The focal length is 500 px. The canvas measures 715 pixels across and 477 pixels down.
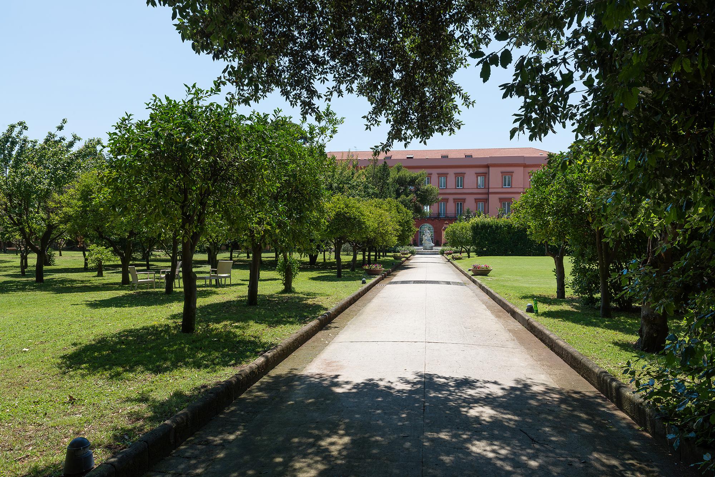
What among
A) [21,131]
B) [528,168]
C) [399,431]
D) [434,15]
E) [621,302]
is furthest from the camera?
[528,168]

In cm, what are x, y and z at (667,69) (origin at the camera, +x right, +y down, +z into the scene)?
(218, -119, 348)

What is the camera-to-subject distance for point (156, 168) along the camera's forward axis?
7688mm

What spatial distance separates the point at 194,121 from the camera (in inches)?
306

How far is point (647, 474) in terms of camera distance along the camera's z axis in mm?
3578

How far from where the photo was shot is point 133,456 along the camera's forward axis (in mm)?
3512

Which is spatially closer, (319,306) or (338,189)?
(319,306)

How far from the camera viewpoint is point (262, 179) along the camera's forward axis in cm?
847

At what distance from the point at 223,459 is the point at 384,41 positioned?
293 inches

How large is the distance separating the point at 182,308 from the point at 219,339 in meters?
4.38

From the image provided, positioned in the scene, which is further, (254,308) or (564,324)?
(254,308)

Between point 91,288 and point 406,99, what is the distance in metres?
14.2

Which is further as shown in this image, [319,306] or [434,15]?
[319,306]

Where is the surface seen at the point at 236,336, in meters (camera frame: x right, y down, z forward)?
(-2.01, 1.63, 8.23)

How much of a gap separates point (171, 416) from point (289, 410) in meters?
1.15

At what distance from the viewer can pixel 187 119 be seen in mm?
7703

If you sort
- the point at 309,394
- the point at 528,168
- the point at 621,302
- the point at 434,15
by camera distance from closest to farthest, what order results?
the point at 309,394, the point at 434,15, the point at 621,302, the point at 528,168

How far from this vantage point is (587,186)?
10.7 meters

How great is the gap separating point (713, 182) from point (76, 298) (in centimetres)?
1543

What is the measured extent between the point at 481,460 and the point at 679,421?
1.69m

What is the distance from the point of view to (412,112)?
30.2 feet

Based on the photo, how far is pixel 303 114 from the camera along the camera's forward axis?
29.9 feet

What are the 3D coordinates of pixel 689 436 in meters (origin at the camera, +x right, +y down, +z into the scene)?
(2.40, 1.43, 3.58)
